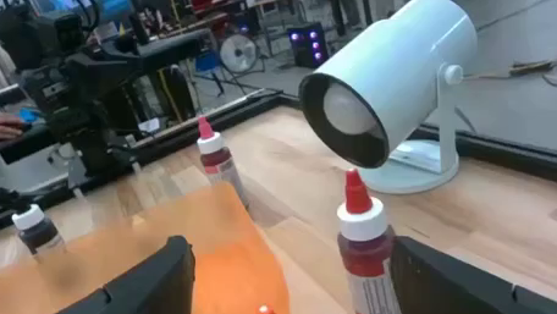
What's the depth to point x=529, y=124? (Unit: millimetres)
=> About 2264 mm from the camera.
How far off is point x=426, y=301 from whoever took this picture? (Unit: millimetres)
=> Approximately 87 mm.
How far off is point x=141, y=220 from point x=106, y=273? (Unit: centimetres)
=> Around 6.8 cm, point to point.
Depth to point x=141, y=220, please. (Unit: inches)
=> I'd say 14.9 in.
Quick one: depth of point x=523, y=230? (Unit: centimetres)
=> About 32.1 cm.
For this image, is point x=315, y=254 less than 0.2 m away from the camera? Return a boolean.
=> false
